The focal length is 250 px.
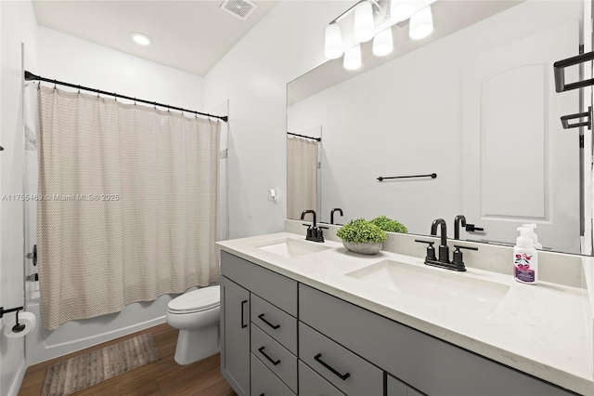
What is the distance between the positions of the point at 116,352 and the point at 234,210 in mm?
1425

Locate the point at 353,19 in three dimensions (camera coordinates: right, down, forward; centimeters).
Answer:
(32, -103, 144)

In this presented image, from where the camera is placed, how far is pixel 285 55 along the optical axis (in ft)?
6.15

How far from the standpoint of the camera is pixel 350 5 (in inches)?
56.6

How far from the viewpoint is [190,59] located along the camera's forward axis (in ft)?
8.81

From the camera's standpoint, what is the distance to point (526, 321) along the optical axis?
589 millimetres

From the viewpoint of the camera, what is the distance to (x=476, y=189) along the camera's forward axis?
0.99 meters

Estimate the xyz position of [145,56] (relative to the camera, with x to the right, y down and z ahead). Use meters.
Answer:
(-1.57, -1.46, 2.58)

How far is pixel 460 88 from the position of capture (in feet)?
3.38

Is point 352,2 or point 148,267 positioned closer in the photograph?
point 352,2

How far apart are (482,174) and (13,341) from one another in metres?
2.61

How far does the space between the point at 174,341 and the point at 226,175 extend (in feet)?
5.14

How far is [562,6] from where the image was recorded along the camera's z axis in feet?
2.69

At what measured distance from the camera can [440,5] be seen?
111 centimetres

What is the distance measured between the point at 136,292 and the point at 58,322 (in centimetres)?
50

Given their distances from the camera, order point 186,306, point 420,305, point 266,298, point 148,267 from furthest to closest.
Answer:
point 148,267
point 186,306
point 266,298
point 420,305

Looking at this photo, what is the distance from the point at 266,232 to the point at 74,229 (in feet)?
4.70

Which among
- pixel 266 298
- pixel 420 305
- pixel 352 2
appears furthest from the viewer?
pixel 352 2

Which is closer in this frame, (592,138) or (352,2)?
(592,138)

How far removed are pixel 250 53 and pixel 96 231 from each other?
1.96 meters

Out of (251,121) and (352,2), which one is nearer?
(352,2)

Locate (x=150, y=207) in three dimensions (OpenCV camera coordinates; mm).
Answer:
(-1296, 86, 2215)

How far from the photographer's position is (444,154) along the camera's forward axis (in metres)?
1.08
